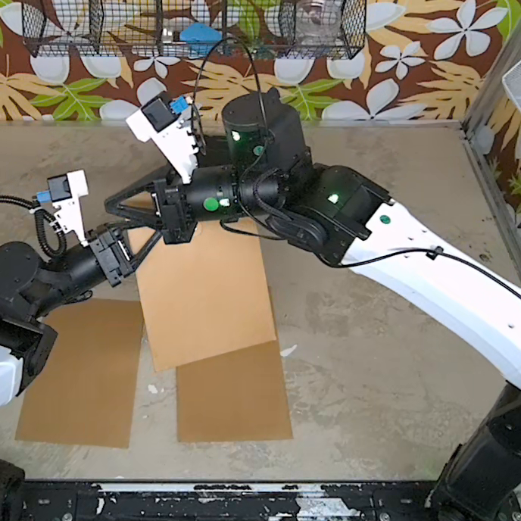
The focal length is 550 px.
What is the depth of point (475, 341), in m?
0.463
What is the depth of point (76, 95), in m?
1.222
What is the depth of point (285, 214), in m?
0.517
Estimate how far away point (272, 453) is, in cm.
81.3
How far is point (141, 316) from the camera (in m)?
0.706
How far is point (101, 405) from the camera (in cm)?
86.4
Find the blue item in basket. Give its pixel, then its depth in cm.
(204, 39), 95.5 cm
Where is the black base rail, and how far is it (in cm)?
(77, 516), 76.1 cm
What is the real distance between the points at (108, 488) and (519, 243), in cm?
88.9
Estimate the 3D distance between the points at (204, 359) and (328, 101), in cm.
71.4
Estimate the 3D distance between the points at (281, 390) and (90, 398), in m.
0.300
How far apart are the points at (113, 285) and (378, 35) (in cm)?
76.5
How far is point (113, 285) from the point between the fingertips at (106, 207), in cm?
9.7
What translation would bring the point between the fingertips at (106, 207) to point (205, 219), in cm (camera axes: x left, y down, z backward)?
-10.9, 1.1, 4.8
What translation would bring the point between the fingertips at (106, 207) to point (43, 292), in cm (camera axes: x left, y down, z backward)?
7.1, 9.7, -0.3
